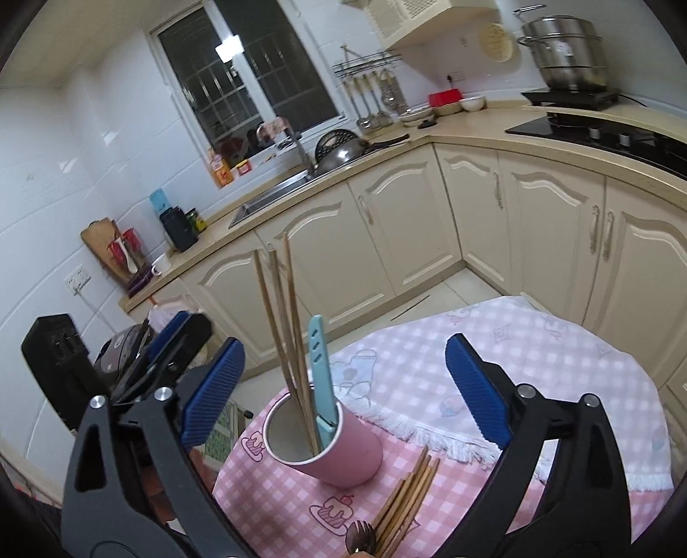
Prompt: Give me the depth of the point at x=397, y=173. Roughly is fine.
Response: 109 centimetres

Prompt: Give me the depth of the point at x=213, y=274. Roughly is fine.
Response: 108 centimetres

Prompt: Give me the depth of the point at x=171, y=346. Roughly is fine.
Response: 13 centimetres

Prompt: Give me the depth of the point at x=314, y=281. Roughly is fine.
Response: 122 centimetres

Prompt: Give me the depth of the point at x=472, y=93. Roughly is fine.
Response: 124 centimetres

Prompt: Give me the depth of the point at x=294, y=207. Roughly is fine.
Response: 105 centimetres

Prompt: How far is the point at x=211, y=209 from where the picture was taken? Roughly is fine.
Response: 148 centimetres

